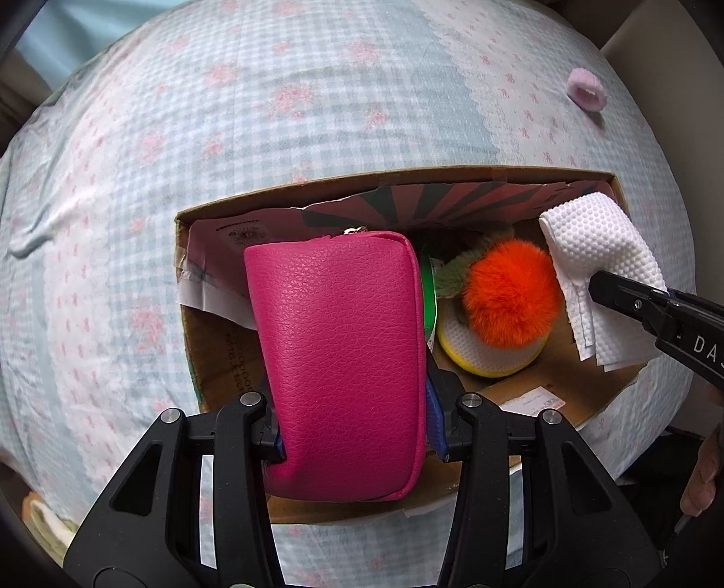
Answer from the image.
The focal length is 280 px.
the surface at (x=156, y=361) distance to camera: 0.233 metres
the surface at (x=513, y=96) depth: 0.301 metres
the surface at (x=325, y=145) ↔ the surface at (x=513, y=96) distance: 0.296 metres
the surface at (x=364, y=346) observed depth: 0.084 metres
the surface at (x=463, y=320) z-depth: 0.213 metres
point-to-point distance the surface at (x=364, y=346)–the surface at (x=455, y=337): 0.151 metres
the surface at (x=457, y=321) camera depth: 0.213 metres
